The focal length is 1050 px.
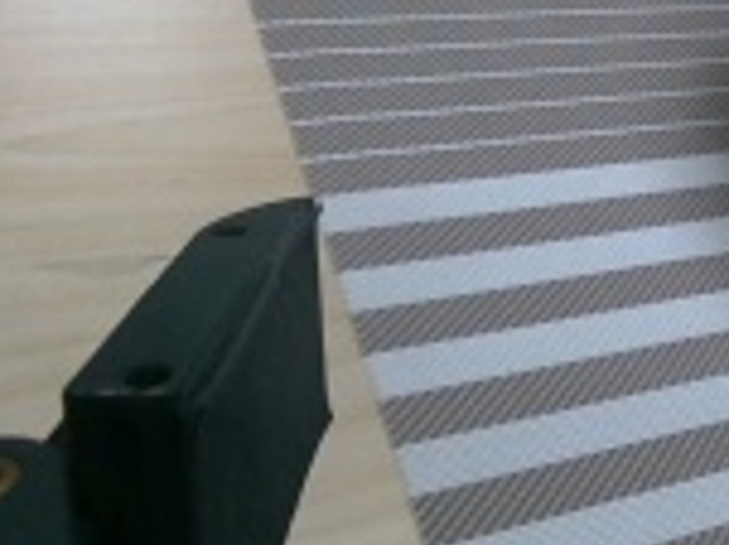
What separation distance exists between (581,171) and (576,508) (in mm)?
100

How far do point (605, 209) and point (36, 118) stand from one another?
0.469 feet

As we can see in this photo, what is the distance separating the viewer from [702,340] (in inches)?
9.86

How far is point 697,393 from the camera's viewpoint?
0.24 m

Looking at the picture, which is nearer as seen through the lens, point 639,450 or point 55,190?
point 639,450

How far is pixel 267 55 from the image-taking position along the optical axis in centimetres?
28.9

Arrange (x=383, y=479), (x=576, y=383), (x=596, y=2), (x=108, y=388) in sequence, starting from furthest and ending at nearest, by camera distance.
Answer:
(x=596, y=2) → (x=576, y=383) → (x=383, y=479) → (x=108, y=388)

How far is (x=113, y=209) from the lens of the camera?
0.25m

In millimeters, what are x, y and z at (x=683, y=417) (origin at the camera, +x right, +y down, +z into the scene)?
(74, 34, 236)

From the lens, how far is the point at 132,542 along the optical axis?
7.5 cm

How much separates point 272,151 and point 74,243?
0.05 meters

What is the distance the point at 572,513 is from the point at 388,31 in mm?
152

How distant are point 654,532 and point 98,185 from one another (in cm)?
14.7

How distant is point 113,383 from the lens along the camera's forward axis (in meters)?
0.07

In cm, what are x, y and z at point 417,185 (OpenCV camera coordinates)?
(1.4, -2.2, 26.8)

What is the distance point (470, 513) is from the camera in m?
0.21

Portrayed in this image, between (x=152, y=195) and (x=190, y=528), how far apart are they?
0.613 feet

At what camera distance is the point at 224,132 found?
0.884ft

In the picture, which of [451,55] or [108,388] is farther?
[451,55]

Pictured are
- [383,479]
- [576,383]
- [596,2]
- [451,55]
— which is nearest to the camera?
[383,479]

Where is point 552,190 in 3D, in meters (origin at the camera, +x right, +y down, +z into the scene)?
(0.050, -0.022, 0.275)

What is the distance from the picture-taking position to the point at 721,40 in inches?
12.93
